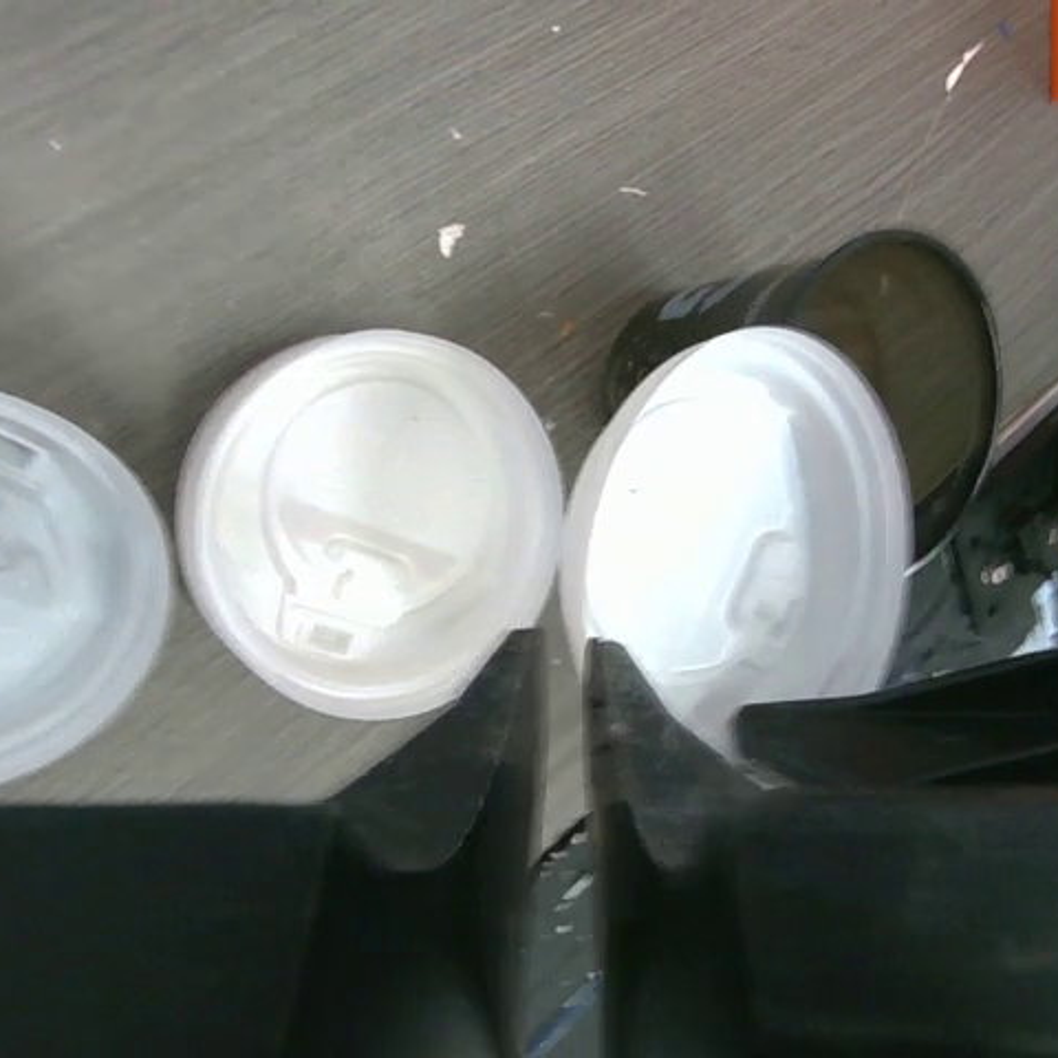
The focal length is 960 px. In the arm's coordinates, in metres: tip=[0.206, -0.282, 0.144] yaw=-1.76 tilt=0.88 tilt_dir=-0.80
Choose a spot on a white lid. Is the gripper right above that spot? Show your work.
White lid: pixel (371, 483)
Spot straight below the gripper: (340, 548)
Error right in the picture ≈ 0.009 m
Error up in the picture ≈ 0.015 m
Picture right, in the arm's axes = (cos(yaw), sin(yaw)) = (cos(-1.76), sin(-1.76)) = (-0.188, -0.982)
Picture up, in the arm's axes = (-sin(yaw), cos(yaw)) = (0.982, -0.188)
Move = error right × picture right + error up × picture up = 0.009 × (-0.188, -0.982) + 0.015 × (0.982, -0.188) = (0.013, -0.012) m
Goal = tip + move = (0.206, -0.282) + (0.013, -0.012) = (0.219, -0.294) m
Distance to move = √(0.013² + (-0.012)²) = 0.018 m
Lined up (within 0.02 m)? 0.018 < 0.02, so yes
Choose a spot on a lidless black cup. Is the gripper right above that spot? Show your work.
Lidless black cup: pixel (882, 298)
Spot straight below the gripper: (340, 548)
Error right in the picture ≈ 0.132 m
Error up in the picture ≈ 0.059 m
Picture right, in the arm's axes = (cos(yaw), sin(yaw)) = (cos(-1.76), sin(-1.76)) = (-0.188, -0.982)
Picture up, in the arm's axes = (-sin(yaw), cos(yaw)) = (0.982, -0.188)
Move = error right × picture right + error up × picture up = 0.132 × (-0.188, -0.982) + 0.059 × (0.982, -0.188) = (0.033, -0.141) m
Goal = tip + move = (0.206, -0.282) + (0.033, -0.141) = (0.239, -0.423) m
Distance to move = √(0.033² + (-0.141)²) = 0.145 m
Lined up (within 0.02 m)? 0.145 ≥ 0.02, so no
